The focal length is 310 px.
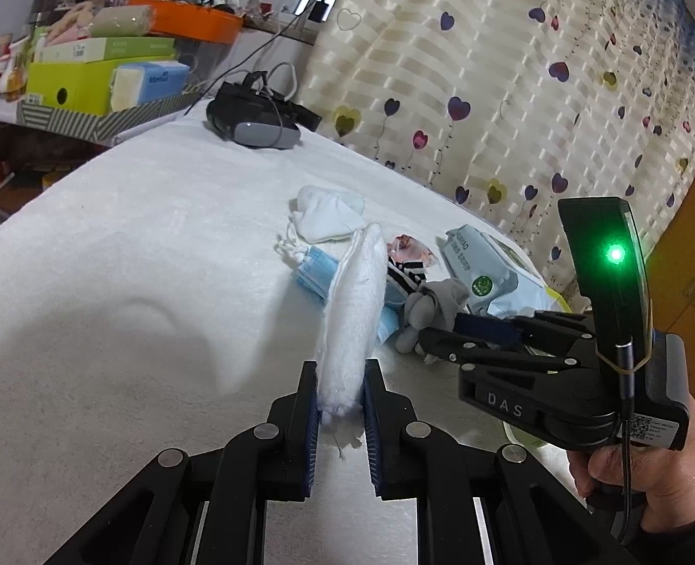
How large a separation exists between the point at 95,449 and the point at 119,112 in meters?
0.401

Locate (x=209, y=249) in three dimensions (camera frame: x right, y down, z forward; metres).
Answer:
(-0.103, -0.025, 0.218)

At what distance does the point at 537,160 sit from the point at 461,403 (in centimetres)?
80.1

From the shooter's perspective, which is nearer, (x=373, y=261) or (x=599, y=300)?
(x=599, y=300)

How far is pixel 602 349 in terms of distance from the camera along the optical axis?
3.82 inches

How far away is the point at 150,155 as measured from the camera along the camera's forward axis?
281 millimetres

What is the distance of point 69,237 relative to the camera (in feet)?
0.516

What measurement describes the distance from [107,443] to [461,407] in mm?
227

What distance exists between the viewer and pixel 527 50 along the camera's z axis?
20.09 inches

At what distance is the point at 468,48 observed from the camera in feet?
1.909

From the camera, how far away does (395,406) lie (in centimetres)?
8.9

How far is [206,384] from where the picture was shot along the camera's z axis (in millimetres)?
145

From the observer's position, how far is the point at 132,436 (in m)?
0.105

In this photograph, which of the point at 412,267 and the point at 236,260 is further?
the point at 412,267

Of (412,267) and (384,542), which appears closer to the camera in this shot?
(384,542)

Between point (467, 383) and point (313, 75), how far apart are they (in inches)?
25.19

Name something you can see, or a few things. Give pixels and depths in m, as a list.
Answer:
- white table cover [84,299]: 0.137 m
- white towel [354,309]: 0.124 m

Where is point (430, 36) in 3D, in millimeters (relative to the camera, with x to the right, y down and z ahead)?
(197, -566, 541)
